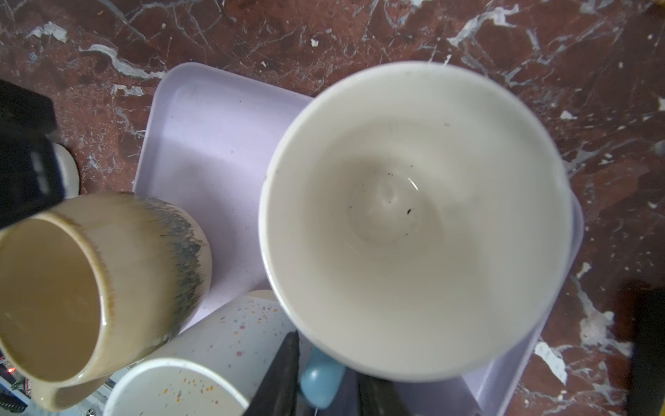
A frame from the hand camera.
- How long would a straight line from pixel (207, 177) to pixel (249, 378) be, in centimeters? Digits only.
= 15.0
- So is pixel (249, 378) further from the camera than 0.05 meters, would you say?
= yes
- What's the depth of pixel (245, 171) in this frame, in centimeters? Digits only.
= 18.9
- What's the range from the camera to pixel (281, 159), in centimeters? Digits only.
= 6.7
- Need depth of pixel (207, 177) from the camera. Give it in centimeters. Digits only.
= 19.7
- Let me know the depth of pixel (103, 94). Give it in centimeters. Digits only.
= 22.0
